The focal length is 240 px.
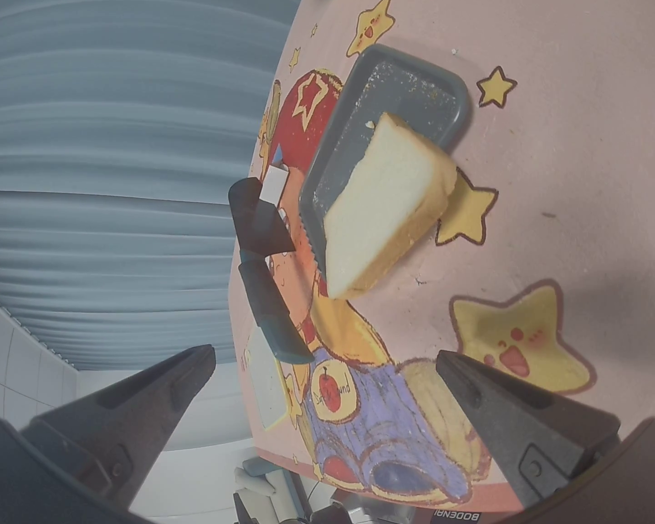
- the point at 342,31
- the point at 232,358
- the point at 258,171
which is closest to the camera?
the point at 342,31

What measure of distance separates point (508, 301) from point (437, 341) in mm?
43

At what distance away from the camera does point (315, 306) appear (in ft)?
0.751

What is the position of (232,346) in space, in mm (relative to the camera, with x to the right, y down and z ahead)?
(-1179, 1071, 2792)

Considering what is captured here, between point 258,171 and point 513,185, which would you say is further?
point 258,171

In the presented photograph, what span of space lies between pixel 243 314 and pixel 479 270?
0.587m

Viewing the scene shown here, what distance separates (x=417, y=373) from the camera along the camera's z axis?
0.406 ft

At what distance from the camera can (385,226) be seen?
9.7 cm

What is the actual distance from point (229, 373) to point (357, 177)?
3.907 metres

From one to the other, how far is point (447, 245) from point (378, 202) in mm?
40

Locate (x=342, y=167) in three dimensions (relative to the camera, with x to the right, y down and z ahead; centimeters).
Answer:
(1.2, -7.3, 17.5)

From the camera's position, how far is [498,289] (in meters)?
0.085

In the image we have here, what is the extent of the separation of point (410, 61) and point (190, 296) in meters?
1.978

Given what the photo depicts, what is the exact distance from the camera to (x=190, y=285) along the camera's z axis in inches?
62.14

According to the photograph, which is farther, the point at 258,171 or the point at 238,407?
the point at 238,407

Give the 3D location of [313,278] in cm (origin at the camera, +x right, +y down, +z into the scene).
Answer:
(-1.4, 1.6, 23.1)

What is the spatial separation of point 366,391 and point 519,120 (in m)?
0.183

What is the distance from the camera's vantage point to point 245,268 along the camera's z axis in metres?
0.214

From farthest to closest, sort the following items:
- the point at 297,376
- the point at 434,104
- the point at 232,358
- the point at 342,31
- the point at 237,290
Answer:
the point at 232,358 > the point at 237,290 > the point at 297,376 > the point at 342,31 > the point at 434,104

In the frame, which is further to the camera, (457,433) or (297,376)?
(297,376)

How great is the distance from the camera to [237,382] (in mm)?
3332

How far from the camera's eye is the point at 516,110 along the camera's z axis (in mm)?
68

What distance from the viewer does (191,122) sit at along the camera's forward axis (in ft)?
2.524
